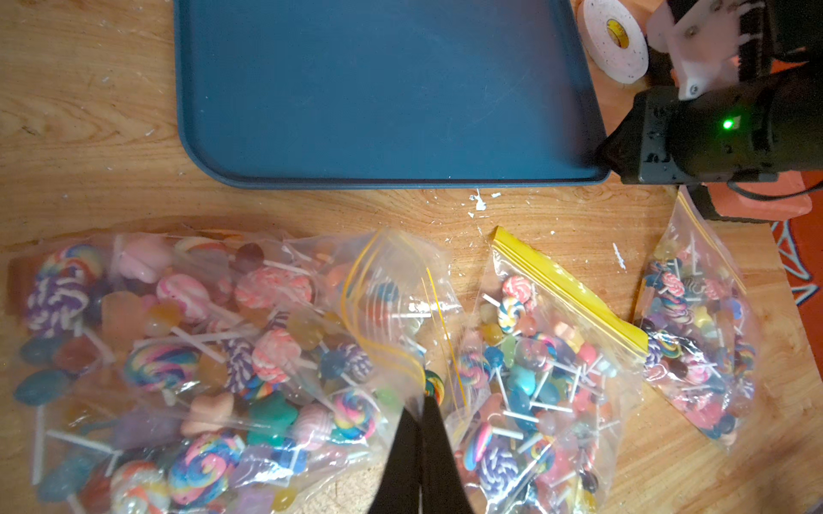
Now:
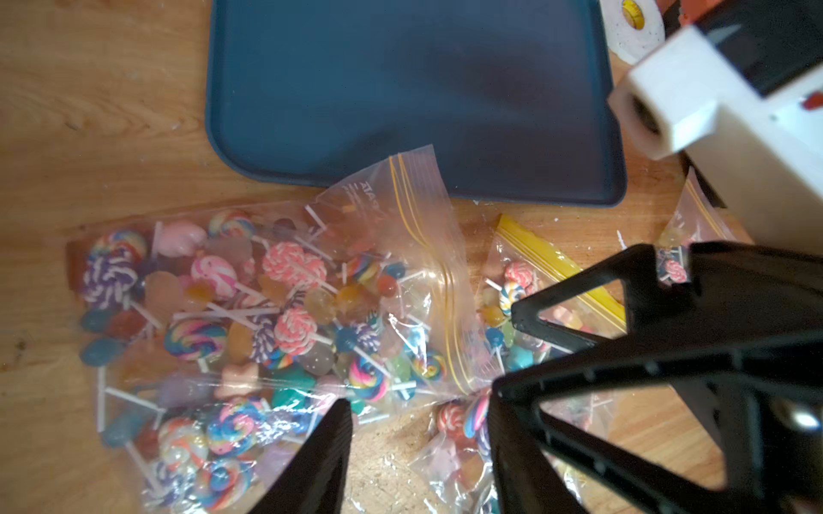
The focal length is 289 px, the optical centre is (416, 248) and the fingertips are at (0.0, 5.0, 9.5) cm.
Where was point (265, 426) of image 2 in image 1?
[239, 467]
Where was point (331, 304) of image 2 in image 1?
[316, 326]
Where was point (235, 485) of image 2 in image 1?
out of view
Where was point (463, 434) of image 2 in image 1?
[464, 466]
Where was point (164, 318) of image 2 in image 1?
[122, 345]
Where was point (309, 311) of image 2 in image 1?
[292, 333]
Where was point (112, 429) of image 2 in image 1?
[50, 480]
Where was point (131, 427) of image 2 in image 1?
[76, 476]
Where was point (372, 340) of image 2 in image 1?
[363, 361]
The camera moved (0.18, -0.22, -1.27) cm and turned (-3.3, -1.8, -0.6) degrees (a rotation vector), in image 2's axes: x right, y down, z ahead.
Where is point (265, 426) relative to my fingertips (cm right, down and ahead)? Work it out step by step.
In image 1: (239, 467)
Lens distortion: small
Corrected for the turn = (239, 467) rotated by (3.3, 1.8, 0.6) degrees = (256, 437)
Shift in y = 437 - 426 = 11 px
Pixels from centre = 437 - 248 = 189 px
Depth = (focal length × move down - pixels from centre × move ahead) / shift = (289 × (-0.22) - 189 × (-1.27)) / 11 = (-63.58 - (-240.03)) / 11 = 176.45 / 11 = 16.0 cm
Right of the camera ≈ -8.4 cm
Down from the camera ≈ 9.3 cm
From the fingertips = (right, down, depth) - fingertips = (-8.4, 9.3, 16.0) - (0.0, 5.0, 9.5) = (-8.4, 4.3, 6.5) cm
Between the fingers? no
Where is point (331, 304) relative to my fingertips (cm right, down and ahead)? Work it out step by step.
In image 1: (316, 326)
Lens distortion: small
Corrected for the turn = (316, 326) rotated by (3.3, 1.8, 0.6) degrees = (327, 307)
Shift in x = 327 - 331 = -4 px, too small to triangulate
Depth ≈ 18.2 cm
Right of the camera ≈ -5.4 cm
Down from the camera ≈ 3.3 cm
From the fingertips = (right, down, depth) - fingertips = (-5.4, 3.3, 18.2) - (0.0, 5.0, 9.5) = (-5.4, -1.7, 8.7) cm
Between the fingers? no
